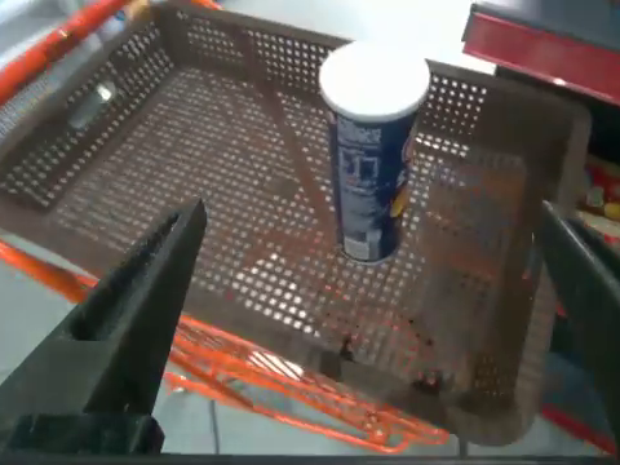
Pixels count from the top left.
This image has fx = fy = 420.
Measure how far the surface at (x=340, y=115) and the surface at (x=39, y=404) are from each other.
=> Around 24.6 cm.
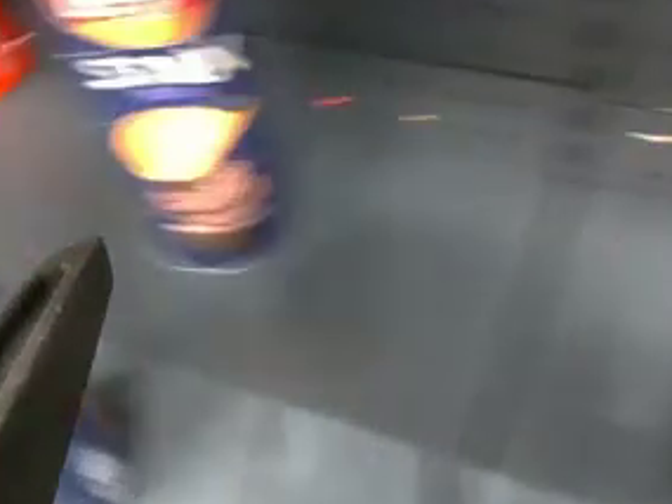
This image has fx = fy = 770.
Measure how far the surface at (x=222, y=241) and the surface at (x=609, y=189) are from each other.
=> Around 20.5 cm.
